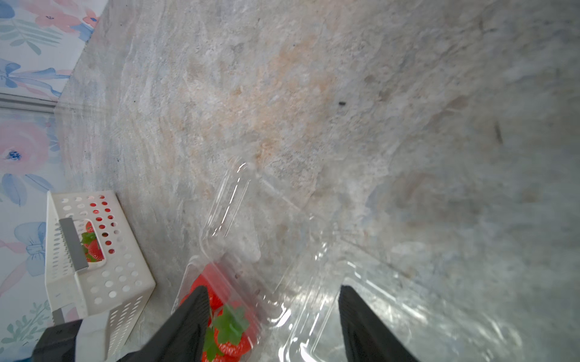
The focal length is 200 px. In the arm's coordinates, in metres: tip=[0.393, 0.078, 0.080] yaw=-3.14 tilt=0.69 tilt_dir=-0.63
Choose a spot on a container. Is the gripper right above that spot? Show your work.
Container: at (275, 263)
Going straight down, the gripper lands at: (329, 247)
Error right in the picture: about -0.049 m
Error up in the picture: about -0.025 m
Picture right, in the arm's axes = (cos(yaw), sin(yaw)) = (cos(-3.14), sin(-3.14)) = (-1.000, -0.002)
Picture up, in the arm's axes = (-sin(yaw), cos(yaw)) = (0.002, -1.000)
Move = error right * picture right + error up * picture up = -0.049 * (-1.000, -0.002) + (-0.025) * (0.002, -1.000) = (0.049, 0.025) m
Target = tip + move = (0.393, 0.078) + (0.049, 0.025) = (0.442, 0.103) m
Distance to move = sqrt(0.049^2 + 0.025^2) = 0.055 m
Lined up (within 0.02 m)? 0.055 >= 0.02, so no
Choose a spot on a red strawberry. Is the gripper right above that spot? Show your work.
Red strawberry: at (93, 248)
Going straight down, the gripper lands at: (329, 247)
Error right in the picture: about -0.328 m
Error up in the picture: about -0.057 m
Picture right, in the arm's axes = (cos(yaw), sin(yaw)) = (cos(-3.14), sin(-3.14)) = (-1.000, -0.002)
Picture up, in the arm's axes = (-sin(yaw), cos(yaw)) = (0.002, -1.000)
Move = error right * picture right + error up * picture up = -0.328 * (-1.000, -0.002) + (-0.057) * (0.002, -1.000) = (0.328, 0.058) m
Target = tip + move = (0.393, 0.078) + (0.328, 0.058) = (0.721, 0.136) m
Distance to move = sqrt(0.328^2 + 0.058^2) = 0.333 m
Lined up (within 0.02 m)? 0.333 >= 0.02, so no
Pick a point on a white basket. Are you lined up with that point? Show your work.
White basket: at (111, 284)
Going straight down, the gripper lands at: (329, 247)
Error right in the picture: about -0.286 m
Error up in the picture: about -0.099 m
Picture right, in the arm's axes = (cos(yaw), sin(yaw)) = (cos(-3.14), sin(-3.14)) = (-1.000, -0.002)
Picture up, in the arm's axes = (-sin(yaw), cos(yaw)) = (0.002, -1.000)
Move = error right * picture right + error up * picture up = -0.286 * (-1.000, -0.002) + (-0.099) * (0.002, -1.000) = (0.286, 0.100) m
Target = tip + move = (0.393, 0.078) + (0.286, 0.100) = (0.679, 0.178) m
Distance to move = sqrt(0.286^2 + 0.100^2) = 0.303 m
Lined up (within 0.02 m)? 0.303 >= 0.02, so no
